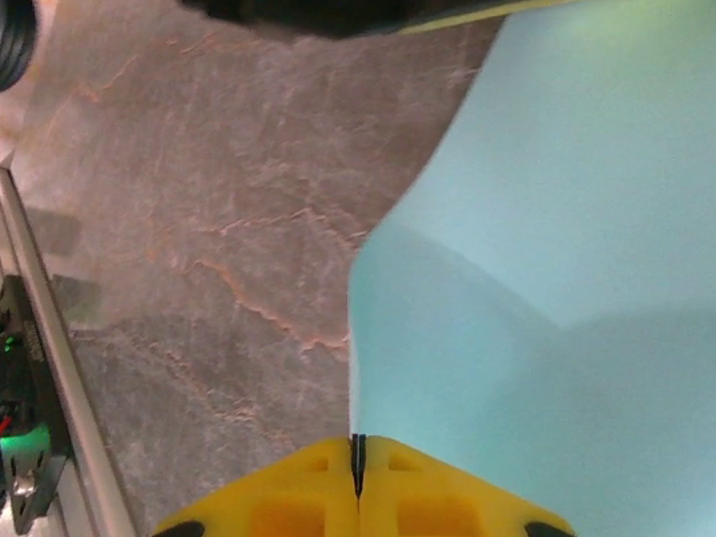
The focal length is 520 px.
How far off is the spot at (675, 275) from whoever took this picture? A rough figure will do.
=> around 9 centimeters
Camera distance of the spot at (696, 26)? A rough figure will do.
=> around 9 centimeters
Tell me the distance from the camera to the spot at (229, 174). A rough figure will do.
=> around 21 centimeters
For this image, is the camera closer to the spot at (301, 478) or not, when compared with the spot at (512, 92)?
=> yes
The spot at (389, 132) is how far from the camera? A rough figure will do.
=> around 15 centimeters
